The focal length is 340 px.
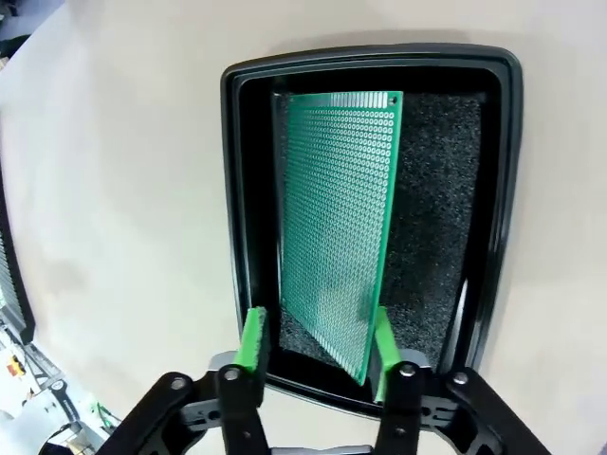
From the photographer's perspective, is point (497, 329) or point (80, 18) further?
point (80, 18)

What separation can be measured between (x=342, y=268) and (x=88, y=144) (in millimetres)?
277

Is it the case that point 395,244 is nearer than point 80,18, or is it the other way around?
point 395,244

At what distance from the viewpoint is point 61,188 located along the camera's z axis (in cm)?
32.2

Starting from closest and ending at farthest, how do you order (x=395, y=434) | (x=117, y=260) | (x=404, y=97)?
(x=395, y=434) < (x=404, y=97) < (x=117, y=260)

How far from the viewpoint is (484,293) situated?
133 mm

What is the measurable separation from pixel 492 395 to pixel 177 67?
0.249 meters

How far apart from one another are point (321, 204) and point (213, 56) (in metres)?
0.123

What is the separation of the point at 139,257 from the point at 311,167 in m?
0.192

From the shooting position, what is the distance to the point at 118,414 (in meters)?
0.437

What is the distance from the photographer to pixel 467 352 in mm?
143

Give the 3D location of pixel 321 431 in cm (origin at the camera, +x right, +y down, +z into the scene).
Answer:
(1.3, 15.3, 23.5)

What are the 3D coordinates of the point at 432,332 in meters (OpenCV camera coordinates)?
(0.066, 0.051, 0.164)

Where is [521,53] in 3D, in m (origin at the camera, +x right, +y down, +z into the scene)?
(0.100, -0.084, 0.119)

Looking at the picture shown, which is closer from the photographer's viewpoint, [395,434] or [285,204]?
[395,434]

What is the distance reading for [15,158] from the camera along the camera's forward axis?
0.388 meters

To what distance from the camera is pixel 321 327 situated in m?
0.175

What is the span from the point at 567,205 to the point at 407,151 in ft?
0.276

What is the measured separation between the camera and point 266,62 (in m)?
0.145

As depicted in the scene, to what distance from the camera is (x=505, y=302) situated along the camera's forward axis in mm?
153

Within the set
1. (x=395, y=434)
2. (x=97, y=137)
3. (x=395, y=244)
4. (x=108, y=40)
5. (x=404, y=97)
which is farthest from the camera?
(x=97, y=137)

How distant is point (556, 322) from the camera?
0.466 feet

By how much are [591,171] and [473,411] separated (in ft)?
0.407
